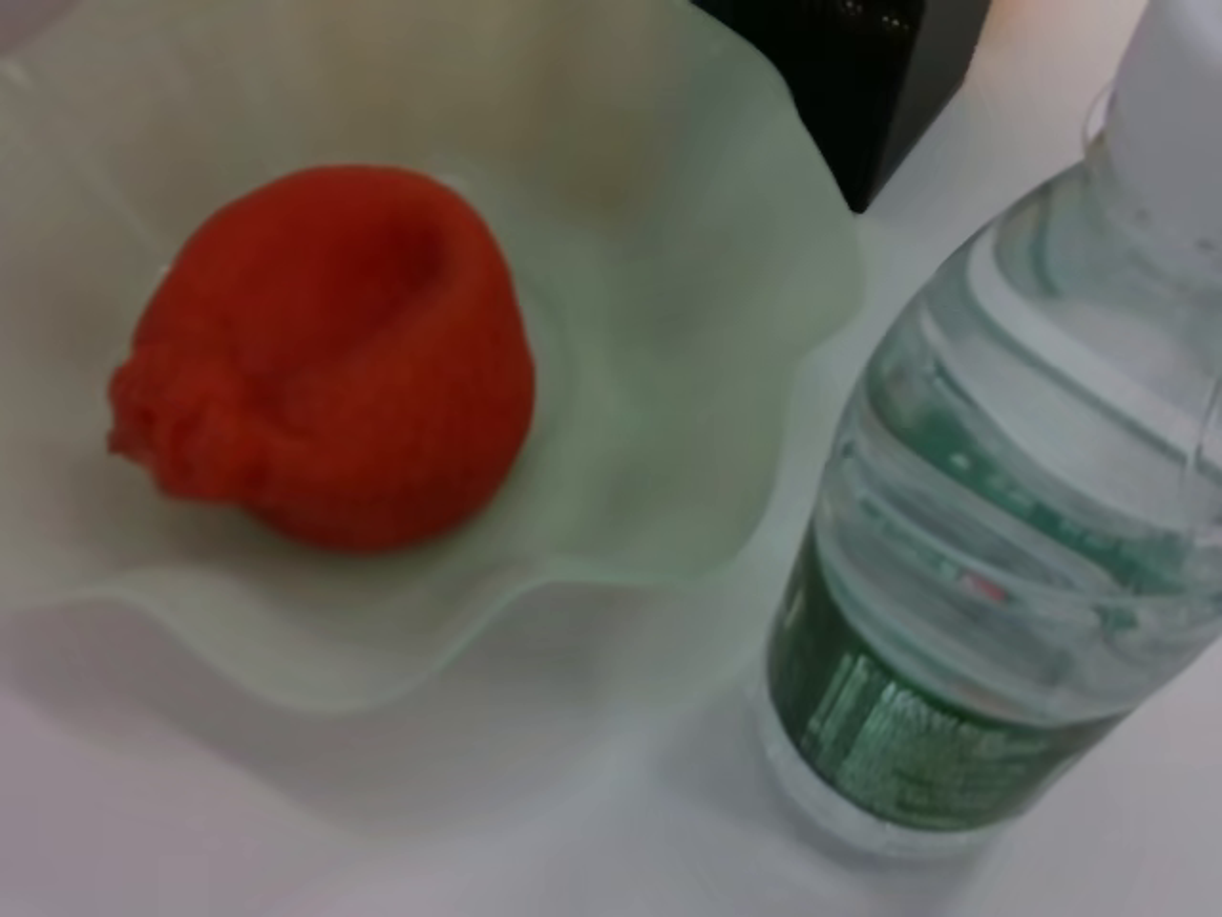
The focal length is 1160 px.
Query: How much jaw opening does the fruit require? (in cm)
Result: about 8.3 centimeters
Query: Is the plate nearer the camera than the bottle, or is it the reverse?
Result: the bottle
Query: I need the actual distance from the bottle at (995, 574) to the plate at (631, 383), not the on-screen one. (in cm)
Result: about 16.3 centimeters
